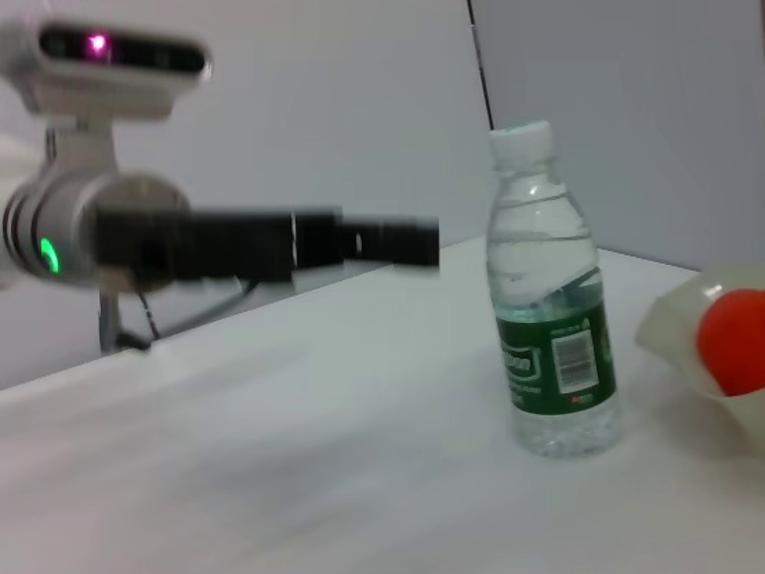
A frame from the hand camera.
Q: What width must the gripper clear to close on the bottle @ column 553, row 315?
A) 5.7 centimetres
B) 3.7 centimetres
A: A) 5.7 centimetres
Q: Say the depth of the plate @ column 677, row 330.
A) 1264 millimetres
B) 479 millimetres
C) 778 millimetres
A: B) 479 millimetres
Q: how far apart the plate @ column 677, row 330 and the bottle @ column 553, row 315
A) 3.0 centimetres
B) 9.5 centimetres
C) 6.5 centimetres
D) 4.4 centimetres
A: B) 9.5 centimetres
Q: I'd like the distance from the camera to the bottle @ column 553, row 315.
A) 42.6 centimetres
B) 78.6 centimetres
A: A) 42.6 centimetres
